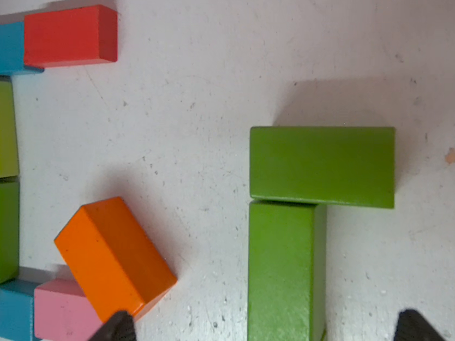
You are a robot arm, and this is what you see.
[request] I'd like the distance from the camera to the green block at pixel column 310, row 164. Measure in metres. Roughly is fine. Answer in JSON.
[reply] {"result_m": 0.15}
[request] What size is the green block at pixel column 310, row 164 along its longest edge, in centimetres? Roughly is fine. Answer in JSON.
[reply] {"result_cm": 6}
